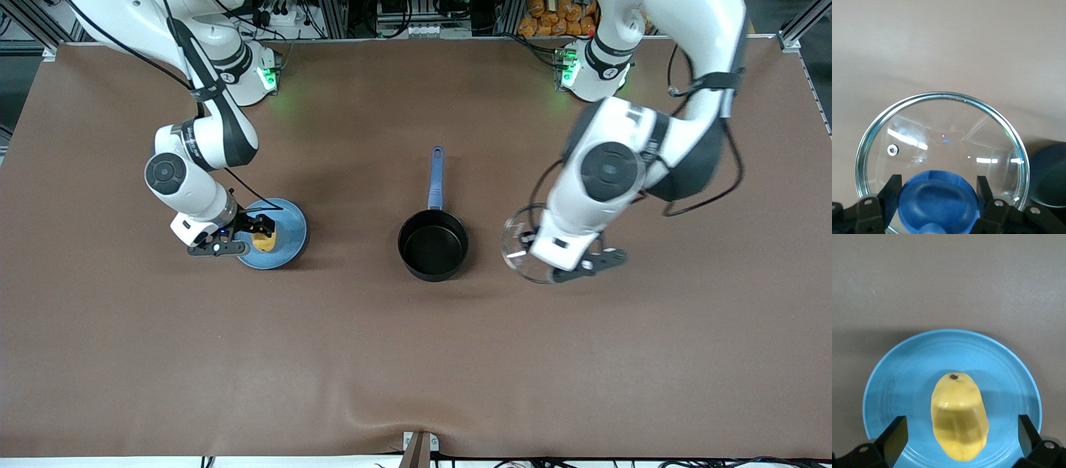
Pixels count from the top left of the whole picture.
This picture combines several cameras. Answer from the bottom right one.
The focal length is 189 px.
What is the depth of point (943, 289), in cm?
20.7
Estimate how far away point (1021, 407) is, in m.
0.21
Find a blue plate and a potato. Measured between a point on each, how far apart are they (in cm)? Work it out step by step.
Blue plate: pixel (906, 376), depth ≈ 21.5 cm
Potato: pixel (959, 416), depth ≈ 16.5 cm
Difference in the image plane ≈ 7.1 cm
Depth difference = 21.5 - 16.5 = 5.0 cm
Total distance = sqrt(difference in the image plane^2 + depth difference^2) = sqrt(7.1^2 + 5.0^2) = 8.7 cm
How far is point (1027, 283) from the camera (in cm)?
20.4
